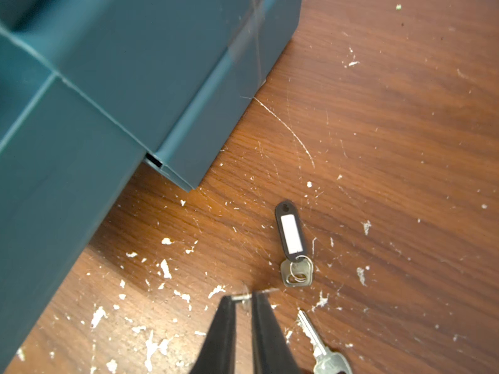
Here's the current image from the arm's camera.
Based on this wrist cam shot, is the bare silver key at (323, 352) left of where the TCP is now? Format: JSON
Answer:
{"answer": false}
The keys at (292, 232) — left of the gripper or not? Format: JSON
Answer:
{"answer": false}
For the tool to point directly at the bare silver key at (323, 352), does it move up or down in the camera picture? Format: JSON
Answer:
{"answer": "down"}
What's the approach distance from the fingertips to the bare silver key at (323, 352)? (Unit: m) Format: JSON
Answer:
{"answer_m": 0.029}
